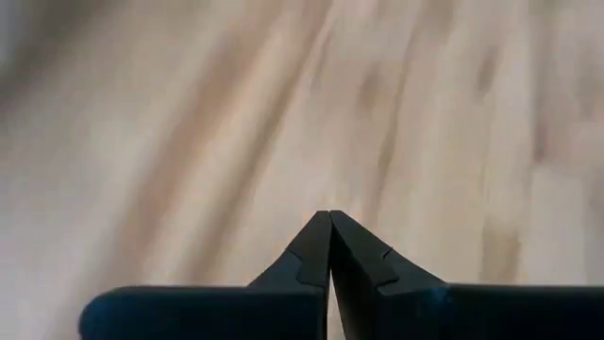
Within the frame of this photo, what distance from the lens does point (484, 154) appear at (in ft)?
0.894

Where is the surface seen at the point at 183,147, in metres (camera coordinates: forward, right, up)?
(0.257, -0.101, 0.021)

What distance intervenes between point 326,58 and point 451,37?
14.7 cm

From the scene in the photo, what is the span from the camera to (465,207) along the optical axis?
0.820 feet

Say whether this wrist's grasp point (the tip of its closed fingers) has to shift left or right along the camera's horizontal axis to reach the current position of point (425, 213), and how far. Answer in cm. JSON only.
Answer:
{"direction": "right", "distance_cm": 8.7}

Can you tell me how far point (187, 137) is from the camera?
0.857 feet

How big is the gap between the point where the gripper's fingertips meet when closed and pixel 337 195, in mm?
138

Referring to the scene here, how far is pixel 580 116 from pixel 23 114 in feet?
1.691

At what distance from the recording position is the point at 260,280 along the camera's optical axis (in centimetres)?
6.1

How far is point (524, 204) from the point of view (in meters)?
0.254

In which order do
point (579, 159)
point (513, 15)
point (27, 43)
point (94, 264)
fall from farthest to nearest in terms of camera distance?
1. point (513, 15)
2. point (579, 159)
3. point (27, 43)
4. point (94, 264)

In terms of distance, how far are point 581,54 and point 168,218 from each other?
1.494ft

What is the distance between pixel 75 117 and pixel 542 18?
50.9 cm

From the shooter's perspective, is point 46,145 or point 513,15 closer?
point 46,145

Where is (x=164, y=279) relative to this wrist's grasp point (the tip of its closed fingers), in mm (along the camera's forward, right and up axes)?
(103, -107, -55)

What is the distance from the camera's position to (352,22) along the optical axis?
0.334m

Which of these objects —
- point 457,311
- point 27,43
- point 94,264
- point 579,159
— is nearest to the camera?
point 457,311

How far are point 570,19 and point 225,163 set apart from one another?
1.423 feet

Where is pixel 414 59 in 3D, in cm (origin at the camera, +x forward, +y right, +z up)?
(31.7, 11.5, 11.7)

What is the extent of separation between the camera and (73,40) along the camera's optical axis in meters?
0.298

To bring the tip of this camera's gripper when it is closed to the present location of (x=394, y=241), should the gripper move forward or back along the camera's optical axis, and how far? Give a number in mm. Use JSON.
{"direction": "forward", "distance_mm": 125}

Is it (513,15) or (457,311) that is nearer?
(457,311)

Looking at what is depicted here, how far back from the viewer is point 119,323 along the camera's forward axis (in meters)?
0.036

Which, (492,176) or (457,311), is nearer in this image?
(457,311)

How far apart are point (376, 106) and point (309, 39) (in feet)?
0.341

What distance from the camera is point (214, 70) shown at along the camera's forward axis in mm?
294

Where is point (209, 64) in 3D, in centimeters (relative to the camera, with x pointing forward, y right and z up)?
(29.6, -9.1, 10.5)
